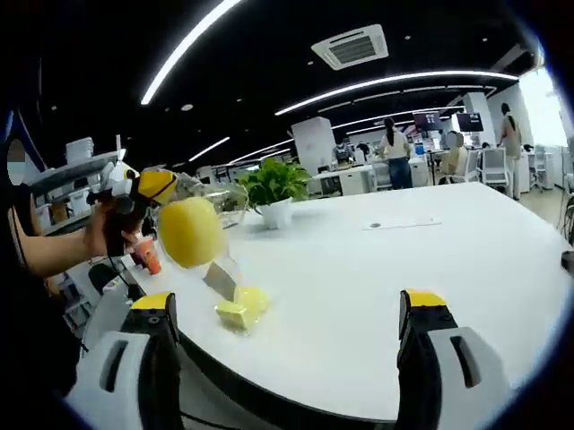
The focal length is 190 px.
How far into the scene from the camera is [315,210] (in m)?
1.027

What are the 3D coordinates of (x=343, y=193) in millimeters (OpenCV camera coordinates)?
(1005, -331, 3384)

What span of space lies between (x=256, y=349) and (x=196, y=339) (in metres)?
0.133

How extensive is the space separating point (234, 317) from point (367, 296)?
25.1 centimetres

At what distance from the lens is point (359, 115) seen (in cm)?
537.2

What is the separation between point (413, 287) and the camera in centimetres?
28.3

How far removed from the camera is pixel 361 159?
511.8cm

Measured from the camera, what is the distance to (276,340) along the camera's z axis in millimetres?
260

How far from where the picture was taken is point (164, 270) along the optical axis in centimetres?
66.4

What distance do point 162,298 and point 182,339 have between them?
1.131ft

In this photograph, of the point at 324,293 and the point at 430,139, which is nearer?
the point at 324,293

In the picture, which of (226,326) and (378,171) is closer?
(226,326)

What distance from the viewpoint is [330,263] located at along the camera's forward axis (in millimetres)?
470

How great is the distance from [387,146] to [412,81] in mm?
2911

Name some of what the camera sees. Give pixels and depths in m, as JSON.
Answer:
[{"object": "counter", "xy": [377, 269], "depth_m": 0.383}]

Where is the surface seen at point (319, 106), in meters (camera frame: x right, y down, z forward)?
(0.883, -2.982, 4.730)

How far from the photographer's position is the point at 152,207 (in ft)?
0.659
